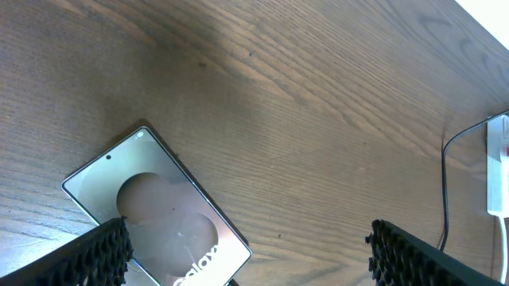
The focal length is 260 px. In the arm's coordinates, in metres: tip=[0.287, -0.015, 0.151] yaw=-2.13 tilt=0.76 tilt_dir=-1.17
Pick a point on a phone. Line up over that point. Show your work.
Phone: at (135, 183)
Where the gripper would land: (170, 201)
Offset right in the image ~ -0.030 m
Offset up in the image ~ 0.016 m
Image right, in the arm's axes = (cos(yaw), sin(yaw)) = (cos(-2.13), sin(-2.13)) = (-0.531, -0.848)
Image up, in the arm's axes = (-sin(yaw), cos(yaw)) = (0.848, -0.531)
Move = offset right * image right + offset up * image up = -0.030 * (-0.531, -0.848) + 0.016 * (0.848, -0.531) = (0.029, 0.017) m
Target = tip + move = (0.287, -0.015) + (0.029, 0.017) = (0.316, 0.002) m
Distance to move = sqrt(0.029**2 + 0.017**2) = 0.034 m
Already lined up (within 0.02 m)? 0.034 >= 0.02, so no
